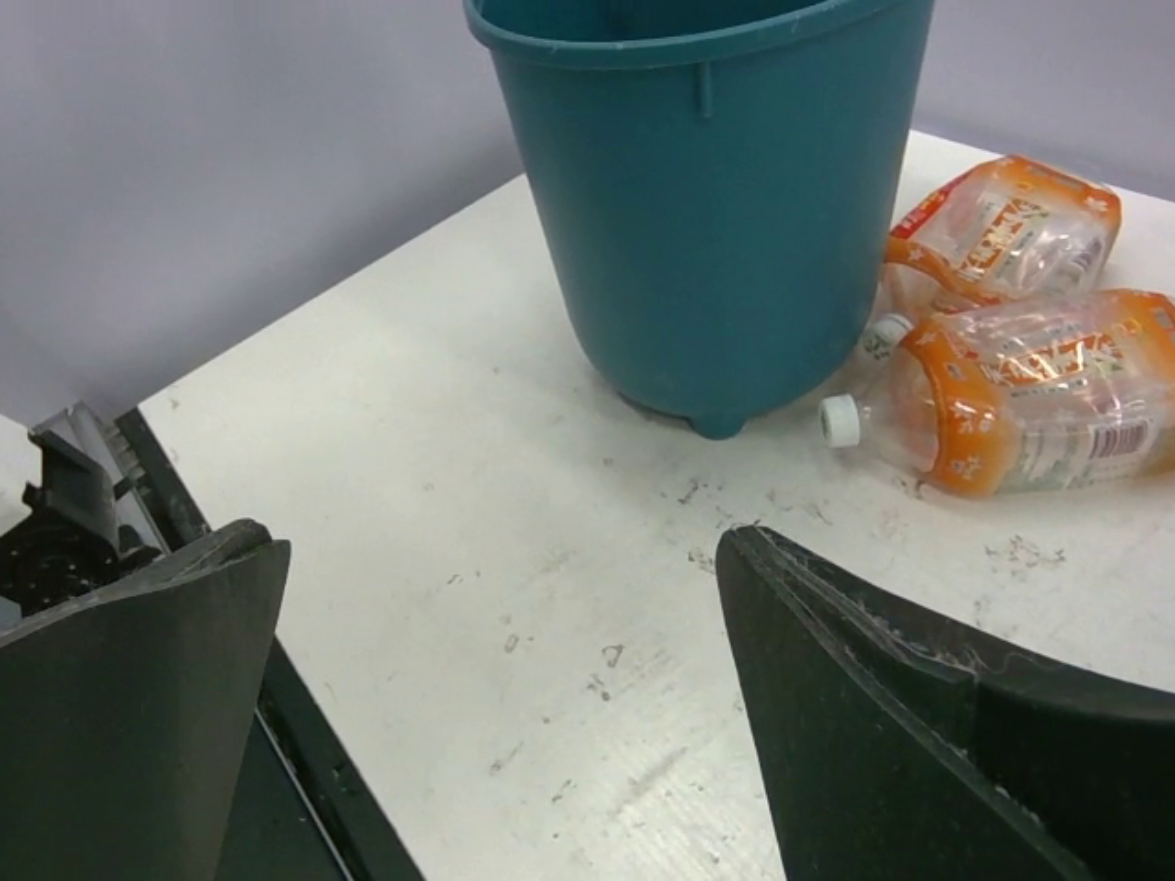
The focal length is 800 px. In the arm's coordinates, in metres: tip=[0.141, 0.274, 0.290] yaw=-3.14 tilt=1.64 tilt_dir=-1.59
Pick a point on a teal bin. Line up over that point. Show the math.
Teal bin: at (711, 111)
Going straight down, the gripper lands: below the picture
Error right in the picture ≈ 0.080 m
Error up in the picture ≈ 0.253 m
Picture right, in the arm's axes = (cos(yaw), sin(yaw)) = (cos(-3.14), sin(-3.14)) = (-1.000, -0.002)
Picture up, in the arm's axes = (-sin(yaw), cos(yaw)) = (0.002, -1.000)
Move = error right × picture right + error up × picture up = 0.080 × (-1.000, -0.002) + 0.253 × (0.002, -1.000) = (-0.079, -0.253) m
Target = tip + move = (0.141, 0.274) + (-0.079, -0.253) = (0.062, 0.021) m
Length of the move = √((-0.079)² + (-0.253)²) = 0.265 m
Lined up to begin with (within 0.02 m)? 0.265 ≥ 0.02, so no
